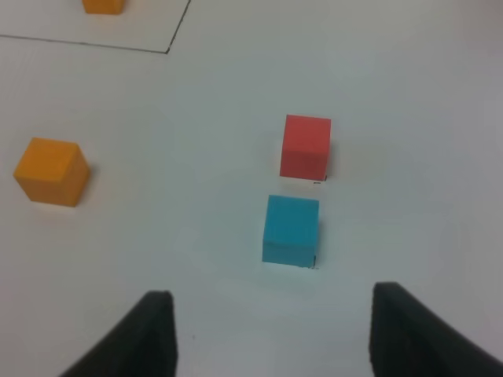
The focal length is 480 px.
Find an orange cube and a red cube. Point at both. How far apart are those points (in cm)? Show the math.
Orange cube: at (50, 170), depth ≈ 39.4 cm
Red cube: at (306, 145), depth ≈ 41.1 cm
Difference across the image ≈ 21.3 cm
Depth difference = 41.1 - 39.4 = 1.7 cm
Total distance = √(difference across the image² + depth difference²) = √(21.3² + 1.7²) = 21.4 cm
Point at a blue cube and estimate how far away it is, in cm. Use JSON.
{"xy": [291, 229], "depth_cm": 36.9}
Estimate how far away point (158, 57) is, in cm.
53.2
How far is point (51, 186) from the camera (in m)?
0.396
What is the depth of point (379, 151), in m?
0.463
